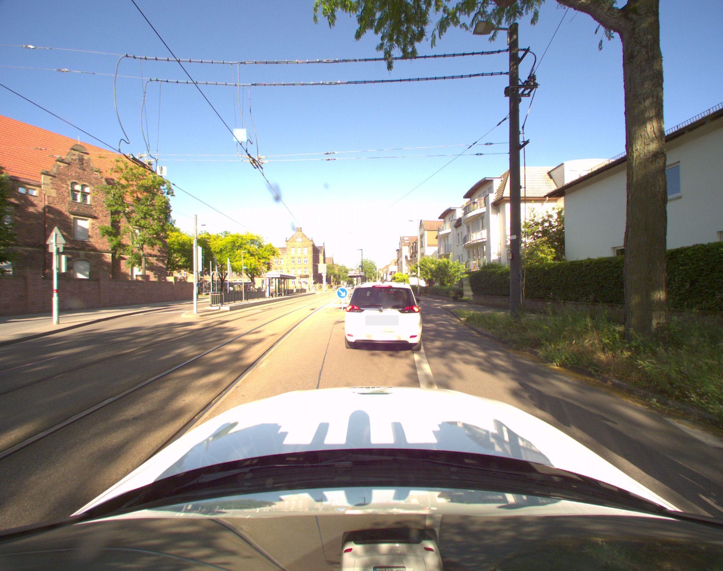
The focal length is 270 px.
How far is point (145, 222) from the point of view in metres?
30.1

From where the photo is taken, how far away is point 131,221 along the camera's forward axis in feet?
101

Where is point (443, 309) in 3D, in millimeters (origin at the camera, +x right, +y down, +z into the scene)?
(4934, 1607, 17407)

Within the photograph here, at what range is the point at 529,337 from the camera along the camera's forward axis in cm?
633

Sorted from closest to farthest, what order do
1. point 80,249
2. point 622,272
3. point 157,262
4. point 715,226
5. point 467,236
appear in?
point 622,272 → point 715,226 → point 467,236 → point 80,249 → point 157,262

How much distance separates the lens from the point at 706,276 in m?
6.20

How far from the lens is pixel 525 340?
20.5 ft

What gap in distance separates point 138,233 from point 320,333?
40557 millimetres

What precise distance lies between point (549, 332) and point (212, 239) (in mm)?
61275

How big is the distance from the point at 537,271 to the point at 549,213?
1017cm

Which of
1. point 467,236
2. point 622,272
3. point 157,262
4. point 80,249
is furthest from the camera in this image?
point 157,262

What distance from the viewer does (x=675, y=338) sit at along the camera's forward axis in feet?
14.3

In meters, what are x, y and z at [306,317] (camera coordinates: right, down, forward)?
(-2.98, 1.65, 13.36)

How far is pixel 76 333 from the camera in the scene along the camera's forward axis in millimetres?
9725

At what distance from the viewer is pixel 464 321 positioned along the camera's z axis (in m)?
11.0

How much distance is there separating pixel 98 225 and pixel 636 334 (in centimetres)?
4581

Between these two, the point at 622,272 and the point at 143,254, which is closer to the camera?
the point at 622,272

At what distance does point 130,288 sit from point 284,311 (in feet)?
55.1

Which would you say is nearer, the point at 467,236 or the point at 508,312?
the point at 508,312

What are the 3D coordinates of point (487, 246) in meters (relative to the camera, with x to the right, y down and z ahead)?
(11.38, -3.50, 25.38)

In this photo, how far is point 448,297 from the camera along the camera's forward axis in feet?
79.1

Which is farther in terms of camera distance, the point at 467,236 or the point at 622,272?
the point at 467,236

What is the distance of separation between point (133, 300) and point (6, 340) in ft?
60.2
